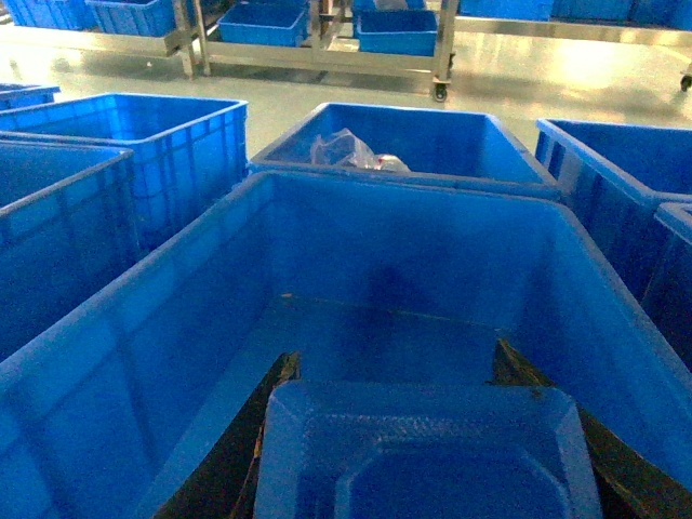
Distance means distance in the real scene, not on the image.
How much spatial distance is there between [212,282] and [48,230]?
0.172m

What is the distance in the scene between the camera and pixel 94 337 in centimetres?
23.3

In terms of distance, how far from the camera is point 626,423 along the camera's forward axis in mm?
243

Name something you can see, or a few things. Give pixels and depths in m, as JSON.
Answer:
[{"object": "open blue bin", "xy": [129, 323], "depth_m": 0.261}]

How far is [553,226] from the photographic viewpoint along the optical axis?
41.1 cm

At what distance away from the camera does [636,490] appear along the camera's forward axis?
60 mm

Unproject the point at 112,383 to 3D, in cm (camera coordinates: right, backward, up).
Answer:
(-14.0, -25.1, -6.5)

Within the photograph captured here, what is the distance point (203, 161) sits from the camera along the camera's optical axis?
0.740m

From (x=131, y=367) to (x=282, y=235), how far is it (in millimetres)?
259

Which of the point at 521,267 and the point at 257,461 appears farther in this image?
the point at 521,267

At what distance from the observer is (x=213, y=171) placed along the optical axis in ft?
2.546

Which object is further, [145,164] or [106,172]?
[145,164]

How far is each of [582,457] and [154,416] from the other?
0.298 m

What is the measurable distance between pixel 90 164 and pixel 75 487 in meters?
0.422

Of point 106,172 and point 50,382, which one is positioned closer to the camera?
point 50,382

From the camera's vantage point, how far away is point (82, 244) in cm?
44.6

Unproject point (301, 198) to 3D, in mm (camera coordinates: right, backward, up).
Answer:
(-59, -477, 79)

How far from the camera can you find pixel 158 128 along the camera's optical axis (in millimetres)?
933
